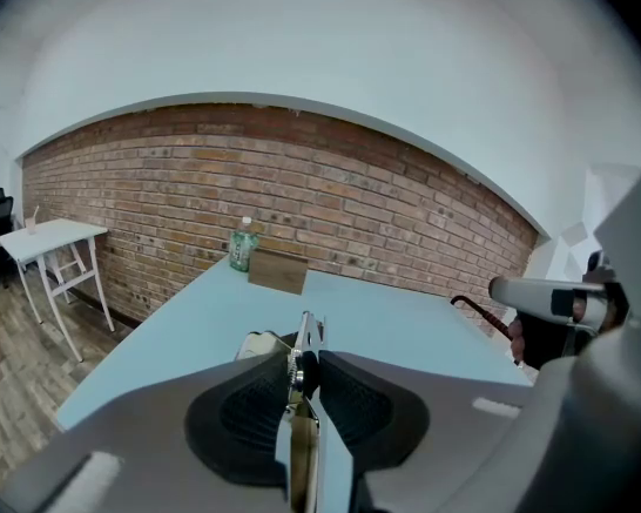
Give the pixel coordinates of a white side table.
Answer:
(49, 237)

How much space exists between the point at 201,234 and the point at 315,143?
653 millimetres

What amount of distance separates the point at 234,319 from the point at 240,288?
6.07 inches

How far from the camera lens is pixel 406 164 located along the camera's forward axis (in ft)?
2.374

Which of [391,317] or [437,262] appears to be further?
[437,262]

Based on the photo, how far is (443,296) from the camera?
0.945 m

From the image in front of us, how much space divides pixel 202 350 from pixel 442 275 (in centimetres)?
110.8

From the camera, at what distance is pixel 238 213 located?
2.355 feet

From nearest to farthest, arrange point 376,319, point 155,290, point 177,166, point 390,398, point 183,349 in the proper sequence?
point 390,398
point 183,349
point 376,319
point 177,166
point 155,290

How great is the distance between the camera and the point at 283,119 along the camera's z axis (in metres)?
0.625

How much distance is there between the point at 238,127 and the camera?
0.613 meters

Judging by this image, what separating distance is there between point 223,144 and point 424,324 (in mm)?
1090

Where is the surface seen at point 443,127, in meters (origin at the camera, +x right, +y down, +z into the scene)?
(0.498, -0.515, 0.556)

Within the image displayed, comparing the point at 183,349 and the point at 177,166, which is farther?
the point at 177,166

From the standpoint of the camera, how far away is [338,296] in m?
0.646

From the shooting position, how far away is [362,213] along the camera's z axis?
2.524 ft

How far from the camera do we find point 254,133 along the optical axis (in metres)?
0.629

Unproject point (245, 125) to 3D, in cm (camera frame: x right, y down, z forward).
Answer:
(-30.0, -56.3, 61.4)
